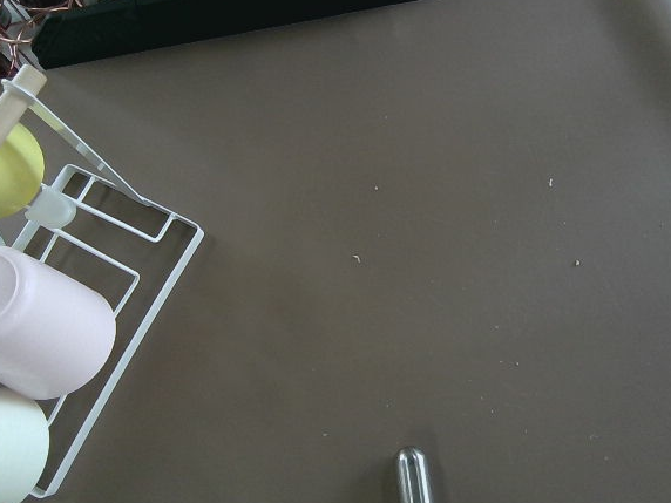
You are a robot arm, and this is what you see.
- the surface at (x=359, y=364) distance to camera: 419 millimetres
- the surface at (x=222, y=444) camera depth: 405 millimetres
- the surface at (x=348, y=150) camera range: 469 millimetres
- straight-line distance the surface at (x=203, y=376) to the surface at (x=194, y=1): 313 millimetres
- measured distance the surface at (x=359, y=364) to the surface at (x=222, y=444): 118 millimetres
